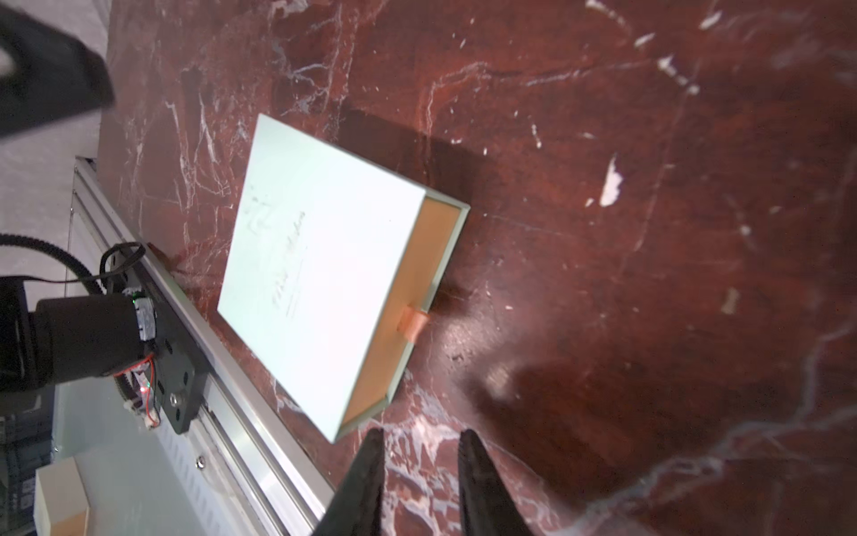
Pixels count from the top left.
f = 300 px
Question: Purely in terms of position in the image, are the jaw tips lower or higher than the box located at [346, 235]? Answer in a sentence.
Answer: The jaw tips are lower in the image.

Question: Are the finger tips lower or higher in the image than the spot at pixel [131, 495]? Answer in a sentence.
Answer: In the image, the finger tips appear higher than the spot at pixel [131, 495].

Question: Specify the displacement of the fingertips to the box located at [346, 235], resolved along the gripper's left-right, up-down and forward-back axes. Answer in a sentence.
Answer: The gripper-frame move from the fingertips to the box located at [346, 235] is 2.6 cm left, 5.1 cm up and 3.5 cm forward.

